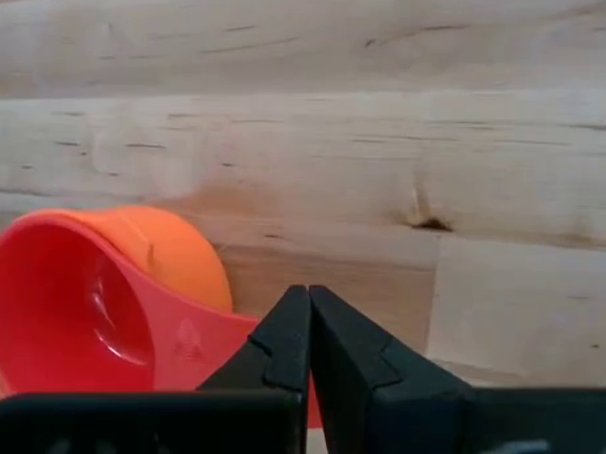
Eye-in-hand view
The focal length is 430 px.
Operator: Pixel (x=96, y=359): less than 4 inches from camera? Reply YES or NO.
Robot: NO
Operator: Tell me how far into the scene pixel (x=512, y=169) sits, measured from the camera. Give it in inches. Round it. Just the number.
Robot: 5
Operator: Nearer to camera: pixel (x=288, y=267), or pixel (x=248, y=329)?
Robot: pixel (x=248, y=329)
